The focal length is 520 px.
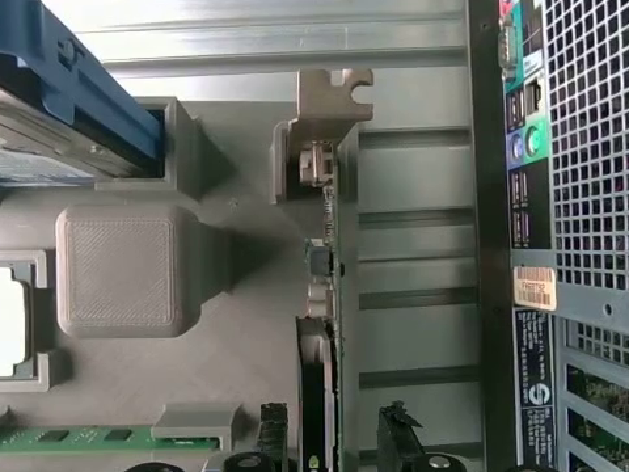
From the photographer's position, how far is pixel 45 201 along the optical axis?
0.244 m

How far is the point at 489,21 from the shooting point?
0.800 feet

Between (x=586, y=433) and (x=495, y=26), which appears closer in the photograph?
(x=586, y=433)

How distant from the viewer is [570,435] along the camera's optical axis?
232mm

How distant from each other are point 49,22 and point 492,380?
8.89 inches

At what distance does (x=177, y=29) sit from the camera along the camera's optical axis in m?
0.257

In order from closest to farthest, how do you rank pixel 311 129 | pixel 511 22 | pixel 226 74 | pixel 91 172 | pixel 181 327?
pixel 181 327
pixel 311 129
pixel 91 172
pixel 511 22
pixel 226 74

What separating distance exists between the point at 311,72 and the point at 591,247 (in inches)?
4.56

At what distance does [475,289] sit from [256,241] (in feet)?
0.364

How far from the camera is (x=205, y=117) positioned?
0.251 m

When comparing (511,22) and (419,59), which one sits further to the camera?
(419,59)

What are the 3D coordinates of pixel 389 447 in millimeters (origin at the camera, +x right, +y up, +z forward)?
(19, -52, 124)

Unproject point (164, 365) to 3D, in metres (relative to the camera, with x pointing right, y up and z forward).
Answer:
(-0.073, -0.063, 0.246)

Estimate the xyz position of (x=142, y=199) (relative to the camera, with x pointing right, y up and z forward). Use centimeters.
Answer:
(-8.1, 1.7, 24.3)

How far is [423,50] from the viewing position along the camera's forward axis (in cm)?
26.1

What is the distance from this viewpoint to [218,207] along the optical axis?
250 millimetres

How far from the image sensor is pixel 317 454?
0.569ft

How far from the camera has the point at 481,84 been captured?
0.244m

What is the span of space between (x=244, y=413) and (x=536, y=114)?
7.41 inches

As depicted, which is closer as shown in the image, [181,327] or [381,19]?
[181,327]

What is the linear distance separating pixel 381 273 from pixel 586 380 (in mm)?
102

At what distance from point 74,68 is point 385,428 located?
12.1 centimetres

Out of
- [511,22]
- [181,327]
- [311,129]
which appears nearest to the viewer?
[181,327]
